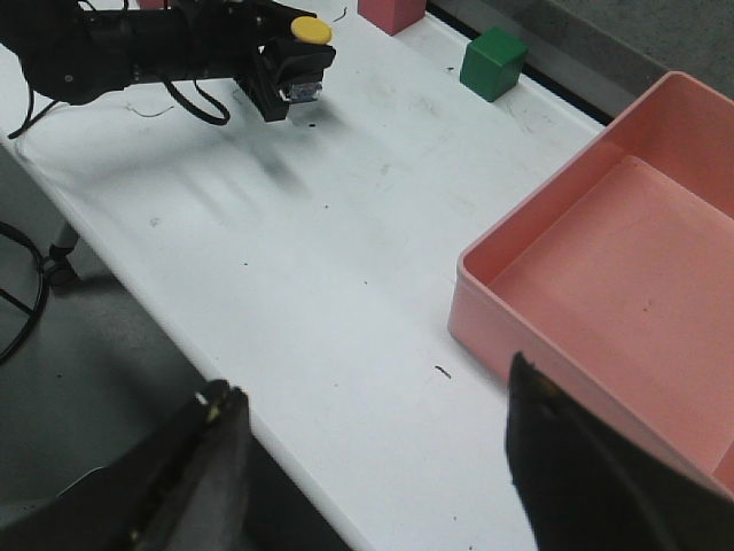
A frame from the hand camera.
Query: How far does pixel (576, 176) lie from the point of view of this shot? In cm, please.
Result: 47.9
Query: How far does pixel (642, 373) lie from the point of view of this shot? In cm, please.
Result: 45.6
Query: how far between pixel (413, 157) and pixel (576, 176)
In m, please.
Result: 0.163
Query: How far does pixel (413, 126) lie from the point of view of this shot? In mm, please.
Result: 597
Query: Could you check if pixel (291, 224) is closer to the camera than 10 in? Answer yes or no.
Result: no
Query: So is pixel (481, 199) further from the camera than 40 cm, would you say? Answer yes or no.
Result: yes
